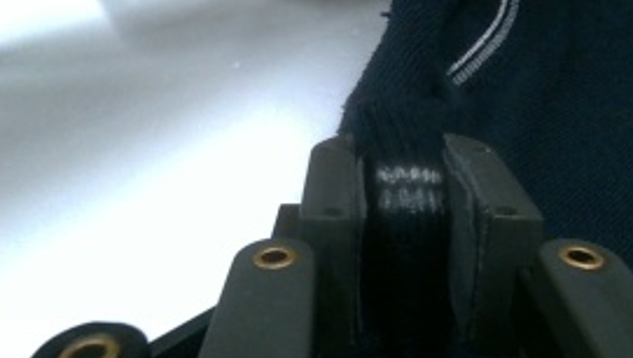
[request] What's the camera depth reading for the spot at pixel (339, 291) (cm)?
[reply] 8.2 centimetres.
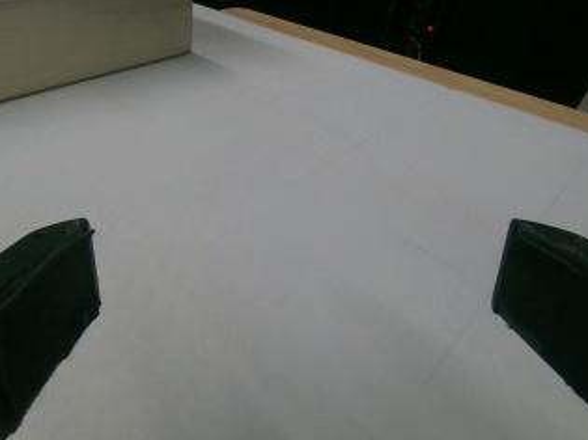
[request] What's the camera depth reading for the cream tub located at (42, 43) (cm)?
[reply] 29.9 centimetres.
